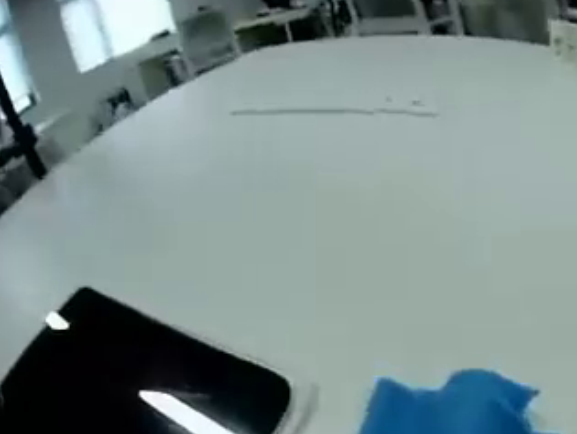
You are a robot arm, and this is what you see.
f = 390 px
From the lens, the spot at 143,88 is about 4.8m away.
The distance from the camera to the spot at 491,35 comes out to 1.5m.
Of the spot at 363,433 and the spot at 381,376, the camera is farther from the spot at 381,376.
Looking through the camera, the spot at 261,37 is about 3.9m away.
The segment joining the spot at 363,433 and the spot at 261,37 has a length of 4.3m.
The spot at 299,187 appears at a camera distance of 0.3m.
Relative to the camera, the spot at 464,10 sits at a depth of 1.5m.
